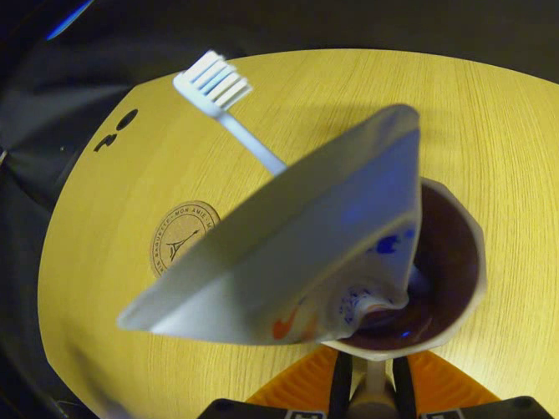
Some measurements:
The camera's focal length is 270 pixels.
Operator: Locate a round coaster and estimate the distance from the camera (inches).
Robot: x=184, y=234, 10 inches
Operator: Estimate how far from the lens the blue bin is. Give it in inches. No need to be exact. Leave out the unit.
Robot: no blue bin visible
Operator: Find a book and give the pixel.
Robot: book not found
